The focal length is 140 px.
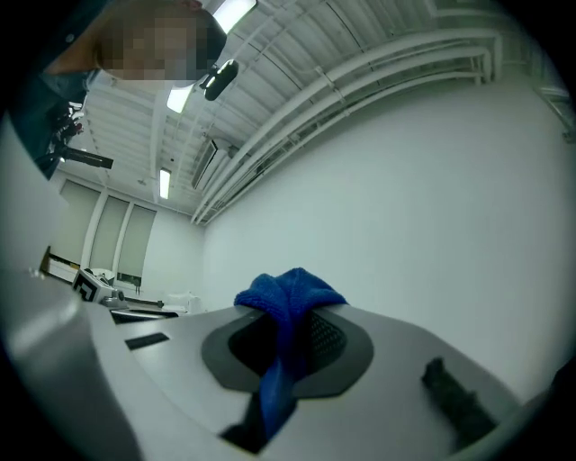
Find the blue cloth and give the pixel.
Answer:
(286, 310)

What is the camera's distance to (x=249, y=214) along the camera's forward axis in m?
1.641

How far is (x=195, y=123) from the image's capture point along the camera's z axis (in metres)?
0.976

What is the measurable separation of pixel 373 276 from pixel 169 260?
3561 mm

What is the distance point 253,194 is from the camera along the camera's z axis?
1.713m

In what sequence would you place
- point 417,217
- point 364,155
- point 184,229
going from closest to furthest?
point 417,217 → point 364,155 → point 184,229

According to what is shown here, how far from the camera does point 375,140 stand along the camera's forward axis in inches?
29.60

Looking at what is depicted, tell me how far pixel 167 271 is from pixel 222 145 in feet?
9.249

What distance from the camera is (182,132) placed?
113.8 centimetres

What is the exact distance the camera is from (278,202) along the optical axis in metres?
1.307

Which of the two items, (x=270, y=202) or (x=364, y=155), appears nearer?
(x=364, y=155)

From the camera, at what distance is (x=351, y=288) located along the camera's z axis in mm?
671

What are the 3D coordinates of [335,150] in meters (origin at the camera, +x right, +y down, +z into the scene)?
(0.364, -0.642, 0.986)

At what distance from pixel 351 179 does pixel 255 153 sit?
0.994 meters

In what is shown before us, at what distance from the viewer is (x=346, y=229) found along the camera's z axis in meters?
0.781

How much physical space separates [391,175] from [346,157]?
37.0 centimetres

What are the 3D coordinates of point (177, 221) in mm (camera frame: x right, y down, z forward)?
(-2667, -184, 2680)

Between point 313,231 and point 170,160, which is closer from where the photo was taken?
point 313,231
